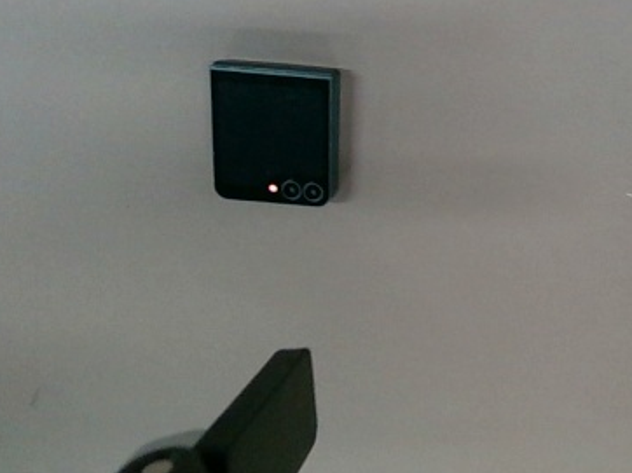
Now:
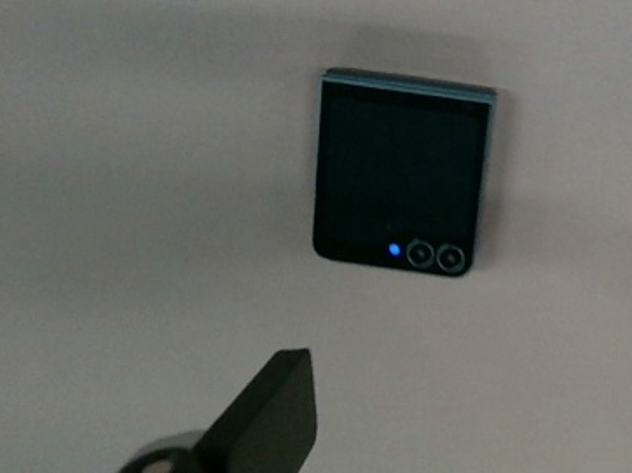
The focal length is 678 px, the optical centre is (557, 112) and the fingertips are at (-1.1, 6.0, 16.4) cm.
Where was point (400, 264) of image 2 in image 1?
[278, 198]
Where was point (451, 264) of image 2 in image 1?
[314, 196]
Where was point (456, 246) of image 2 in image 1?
[316, 183]
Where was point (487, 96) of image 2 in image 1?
[329, 74]
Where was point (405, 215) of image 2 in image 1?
[279, 163]
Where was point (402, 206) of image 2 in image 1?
[276, 157]
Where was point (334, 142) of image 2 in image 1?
[221, 112]
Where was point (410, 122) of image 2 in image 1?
[275, 95]
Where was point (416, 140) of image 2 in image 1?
[280, 108]
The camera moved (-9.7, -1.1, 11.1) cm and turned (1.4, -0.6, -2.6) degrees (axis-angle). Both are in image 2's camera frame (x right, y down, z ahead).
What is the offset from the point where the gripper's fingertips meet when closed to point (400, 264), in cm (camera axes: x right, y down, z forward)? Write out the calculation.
In image 1: (278, 198)
Lens distortion: small
Corrected for the turn = (278, 198) rotated by (-1.4, 0.6, 2.6) degrees = (281, 202)
Parallax in x = 281 - 400 = -119 px
Pixels from centre = 281 - 557 = -276 px
Depth = (focal length × move right - pixels from centre × move ahead) / parallax = (678 × (-9.7) - (-276) × 11.1) / (-119) = (-6576.6 - (-3063.6)) / (-119) = -3513 / (-119) = 29.5 cm
Right of the camera = (x - centre x) × depth / focal length = (400 - 557) × 29.5 / 678 = -6.8 cm
Down from the camera = (y - centre y) × depth / focal length = (264 - 112) × 29.5 / 678 = 6.6 cm
Offset = (right, down, depth) - fingertips = (-6.8, 6.6, 29.5) - (-1.1, 6.0, 16.4) = (-5.7, 0.6, 13.1) cm
Is that point where the fingertips would close? no
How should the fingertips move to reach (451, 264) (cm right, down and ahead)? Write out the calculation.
In image 1: (314, 196)
Lens distortion: small
Corrected for the turn = (314, 196) rotated by (-1.4, 0.6, 2.6) degrees = (317, 202)
Parallax in x = 317 - 451 = -134 px
Pixels from centre = 317 - 557 = -240 px
Depth = (focal length × move right - pixels from centre × move ahead) / parallax = (678 × (-9.7) - (-240) × 11.1) / (-134) = (-6576.6 - (-2664)) / (-134) = -3912.6 / (-134) = 29.2 cm
Right of the camera = (x - centre x) × depth / focal length = (451 - 557) × 29.2 / 678 = -4.6 cm
Down from the camera = (y - centre y) × depth / focal length = (264 - 112) × 29.2 / 678 = 6.5 cm
Offset = (right, down, depth) - fingertips = (-4.6, 6.5, 29.2) - (-1.1, 6.0, 16.4) = (-3.5, 0.5, 12.8) cm
Is that point where the fingertips would close? no
